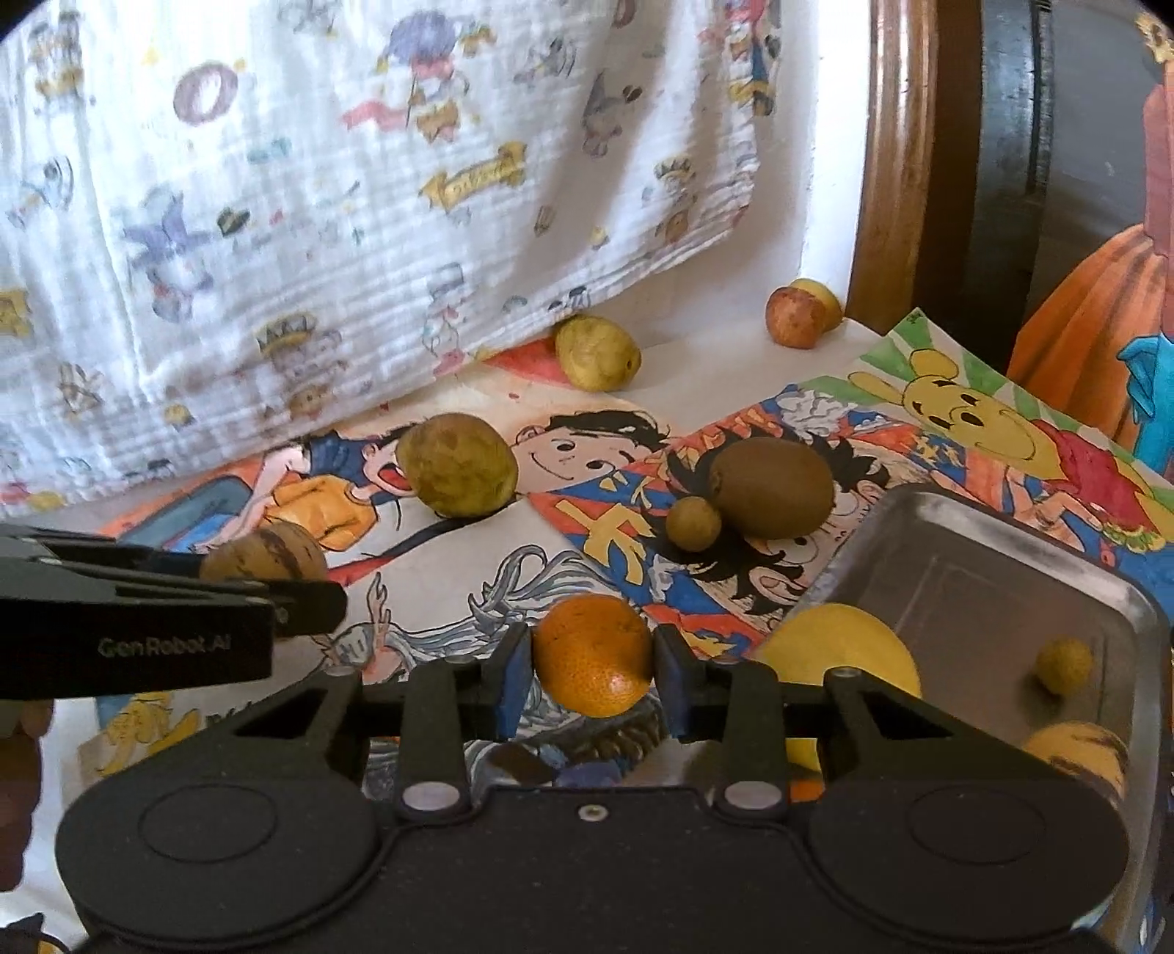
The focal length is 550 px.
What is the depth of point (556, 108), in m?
0.28
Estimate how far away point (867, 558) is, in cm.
25.4
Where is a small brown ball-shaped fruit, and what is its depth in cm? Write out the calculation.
Position in the image: (693, 523)
Edges: (669, 509), (717, 539)
Size in pixels = sqrt((717 - 669)**2 + (539 - 509)**2) = 57 px
Actual size ~ 2.7 cm
Distance = focal length * actual size / size in pixels = 550 * 2.7 / 57 = 26.1 cm
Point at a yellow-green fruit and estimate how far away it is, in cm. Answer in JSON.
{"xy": [596, 353], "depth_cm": 38.0}
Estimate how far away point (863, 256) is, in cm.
50.9
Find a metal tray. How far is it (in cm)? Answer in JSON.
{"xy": [976, 580], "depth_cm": 23.9}
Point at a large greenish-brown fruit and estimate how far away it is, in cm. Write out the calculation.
Position in the image: (456, 473)
Edges: (433, 416), (487, 516)
Size in pixels = sqrt((487 - 433)**2 + (516 - 416)**2) = 114 px
Actual size ~ 5.6 cm
Distance = focal length * actual size / size in pixels = 550 * 5.6 / 114 = 27.0 cm
